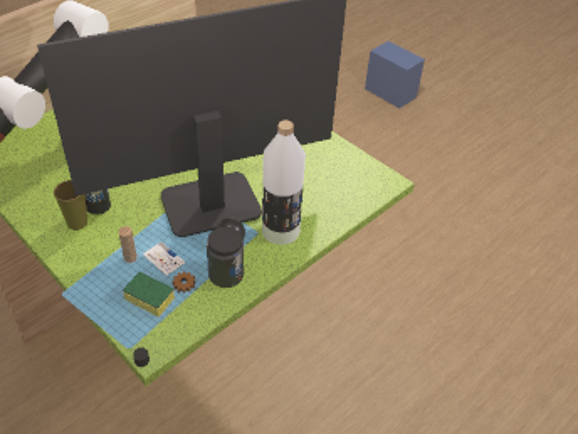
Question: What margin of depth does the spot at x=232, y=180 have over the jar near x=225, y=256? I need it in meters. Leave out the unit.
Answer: 0.29

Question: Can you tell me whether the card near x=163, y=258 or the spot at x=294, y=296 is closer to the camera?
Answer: card near x=163, y=258

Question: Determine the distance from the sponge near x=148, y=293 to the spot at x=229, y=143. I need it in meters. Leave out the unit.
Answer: 0.38

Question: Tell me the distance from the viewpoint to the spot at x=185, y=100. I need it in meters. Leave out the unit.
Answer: 1.36

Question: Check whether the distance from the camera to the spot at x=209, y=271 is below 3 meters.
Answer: Yes

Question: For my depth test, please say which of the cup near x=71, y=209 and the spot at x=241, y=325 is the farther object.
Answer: spot at x=241, y=325

